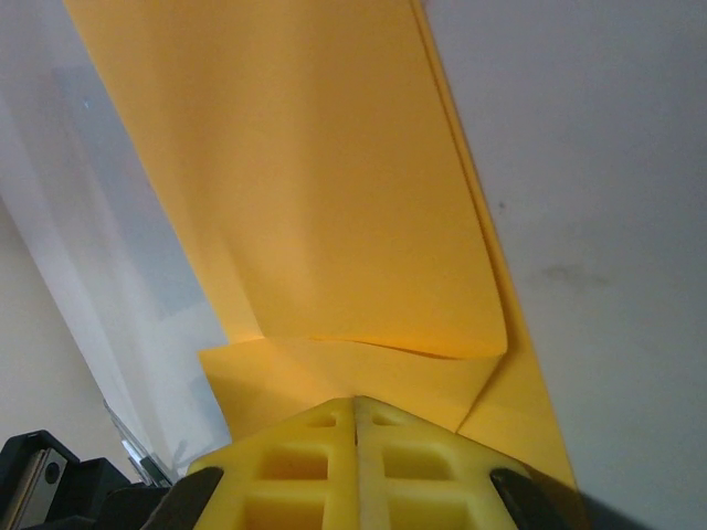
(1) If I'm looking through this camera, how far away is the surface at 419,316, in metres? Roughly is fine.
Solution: 0.07 m
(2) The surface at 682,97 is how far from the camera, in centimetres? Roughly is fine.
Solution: 4 cm
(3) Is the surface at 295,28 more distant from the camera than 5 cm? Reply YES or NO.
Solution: YES
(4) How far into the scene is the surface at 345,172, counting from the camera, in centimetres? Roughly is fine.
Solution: 7 cm
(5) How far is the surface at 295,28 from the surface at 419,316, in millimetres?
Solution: 48 mm
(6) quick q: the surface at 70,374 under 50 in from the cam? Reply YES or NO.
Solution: YES
